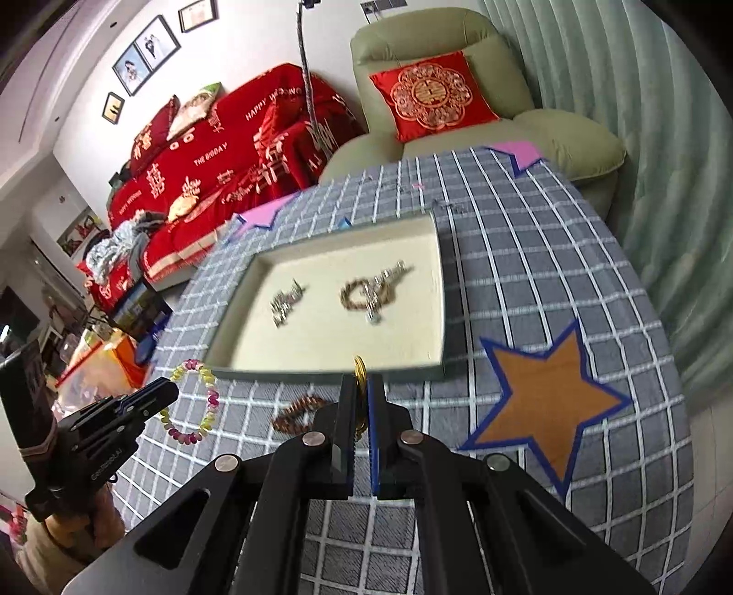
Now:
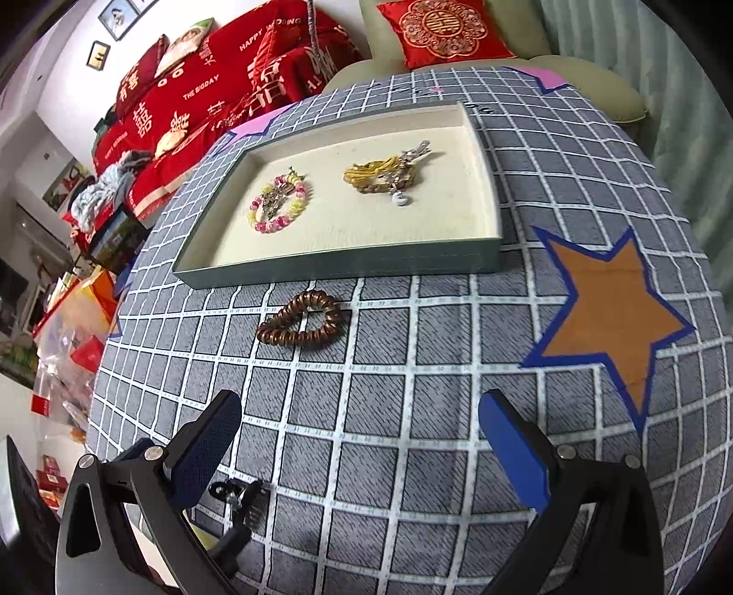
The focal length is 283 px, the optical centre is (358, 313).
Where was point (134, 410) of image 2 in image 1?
[168, 470]
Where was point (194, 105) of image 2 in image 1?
[204, 171]
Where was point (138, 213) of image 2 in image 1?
[152, 275]
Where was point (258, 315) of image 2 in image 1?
[272, 407]
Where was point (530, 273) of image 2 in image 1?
[472, 379]
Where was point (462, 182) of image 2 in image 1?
[428, 298]
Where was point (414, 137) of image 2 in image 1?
[394, 248]
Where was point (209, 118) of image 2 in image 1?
[219, 186]
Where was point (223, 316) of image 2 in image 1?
[245, 405]
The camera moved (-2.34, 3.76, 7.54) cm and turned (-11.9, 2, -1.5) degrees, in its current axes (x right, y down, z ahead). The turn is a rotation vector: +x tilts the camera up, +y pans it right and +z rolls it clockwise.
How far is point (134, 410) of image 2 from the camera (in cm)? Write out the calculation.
Match in image 1: (168, 470)
Lens distortion: too large to triangulate
Estimated depth: about 22.7 cm
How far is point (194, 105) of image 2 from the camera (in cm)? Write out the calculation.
Match in image 1: (204, 171)
Lens distortion: too large to triangulate
Estimated depth: about 117.0 cm
